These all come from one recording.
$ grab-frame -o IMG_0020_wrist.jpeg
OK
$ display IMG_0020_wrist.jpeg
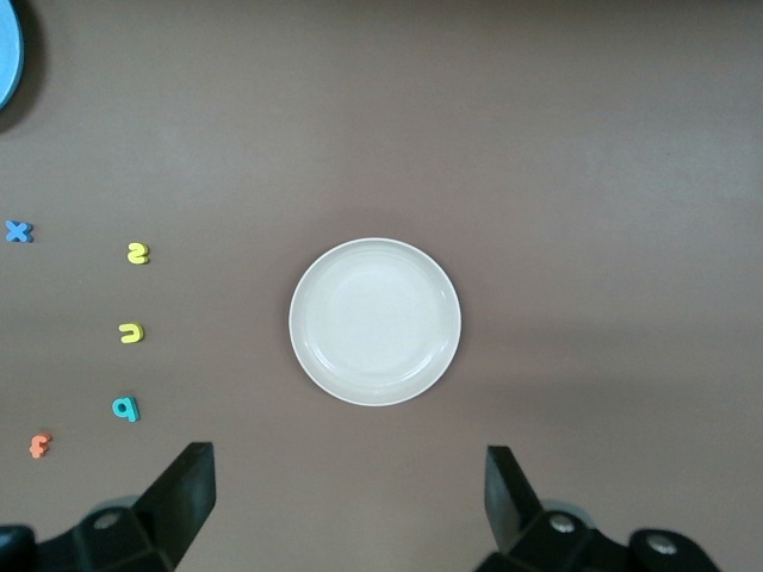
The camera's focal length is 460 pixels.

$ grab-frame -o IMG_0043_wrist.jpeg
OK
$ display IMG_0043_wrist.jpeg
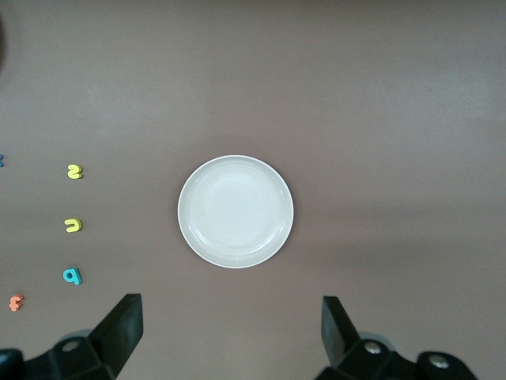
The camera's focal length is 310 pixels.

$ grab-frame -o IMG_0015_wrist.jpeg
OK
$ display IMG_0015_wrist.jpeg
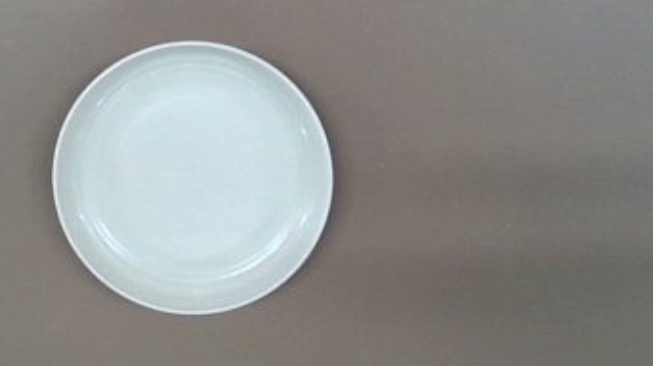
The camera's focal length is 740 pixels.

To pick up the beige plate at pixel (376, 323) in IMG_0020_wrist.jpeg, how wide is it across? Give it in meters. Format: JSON {"estimate_m": 0.200}
